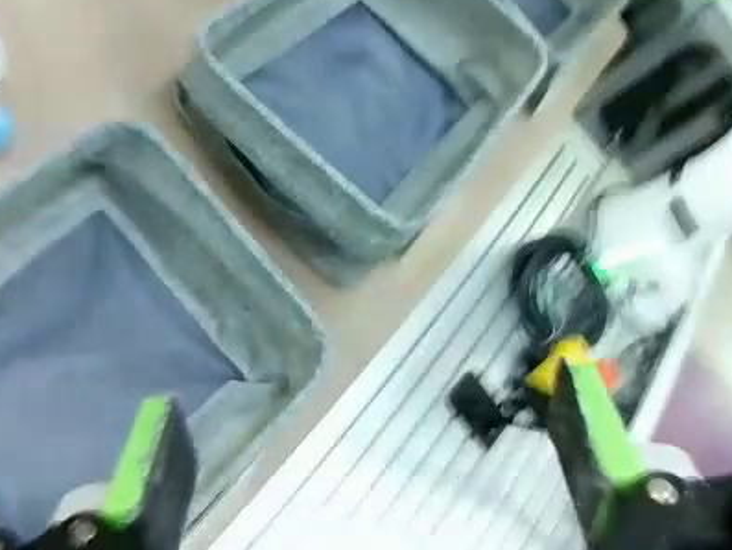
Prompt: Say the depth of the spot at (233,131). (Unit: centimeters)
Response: 47.7cm

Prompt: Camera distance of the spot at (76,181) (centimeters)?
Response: 44.8cm

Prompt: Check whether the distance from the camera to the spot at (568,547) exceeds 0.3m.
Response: yes

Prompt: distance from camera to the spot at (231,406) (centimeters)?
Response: 46.9cm

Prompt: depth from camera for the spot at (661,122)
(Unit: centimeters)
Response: 218.9cm

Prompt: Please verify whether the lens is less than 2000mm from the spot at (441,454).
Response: yes

